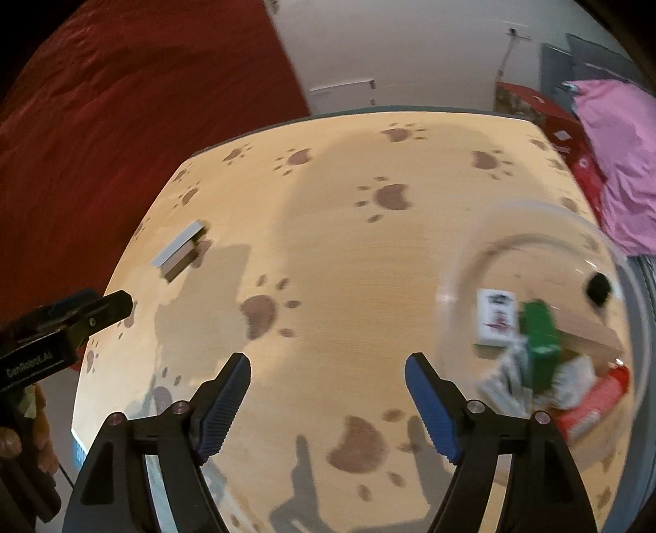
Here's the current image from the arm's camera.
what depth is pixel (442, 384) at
Maybe 8.5cm.

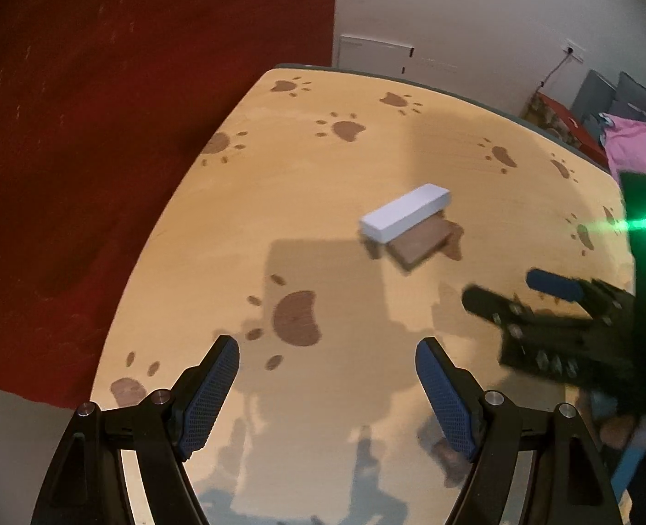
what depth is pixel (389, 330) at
Maybe 20.8cm.

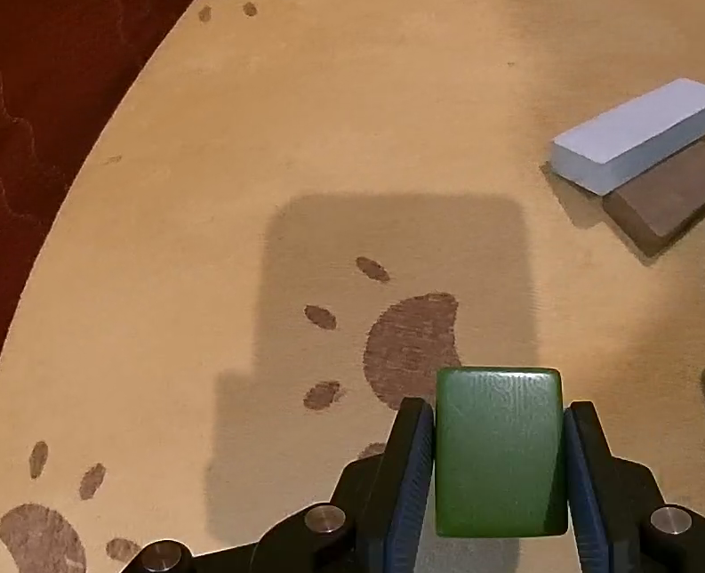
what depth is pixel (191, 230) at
Maybe 20.4cm.

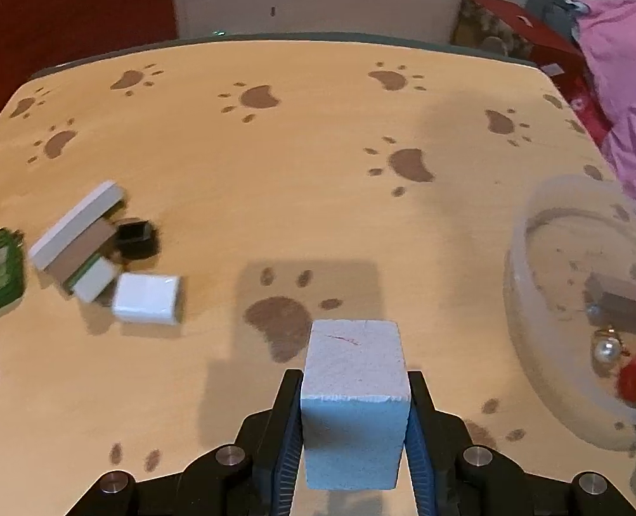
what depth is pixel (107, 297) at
Maybe 24.7cm.

